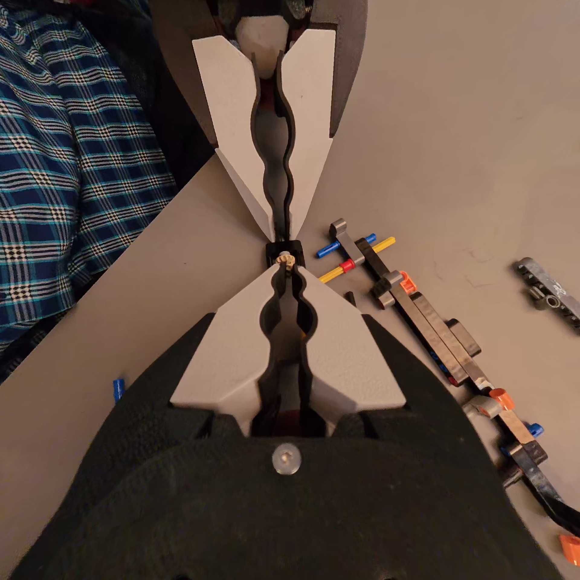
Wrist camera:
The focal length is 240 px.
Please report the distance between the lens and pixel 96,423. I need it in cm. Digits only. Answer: 14
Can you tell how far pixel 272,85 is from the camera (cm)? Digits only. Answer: 14
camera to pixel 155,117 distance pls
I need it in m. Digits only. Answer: 0.21
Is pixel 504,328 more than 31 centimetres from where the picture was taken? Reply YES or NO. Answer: NO
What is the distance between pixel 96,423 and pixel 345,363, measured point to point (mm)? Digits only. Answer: 154
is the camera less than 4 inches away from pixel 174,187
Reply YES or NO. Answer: NO
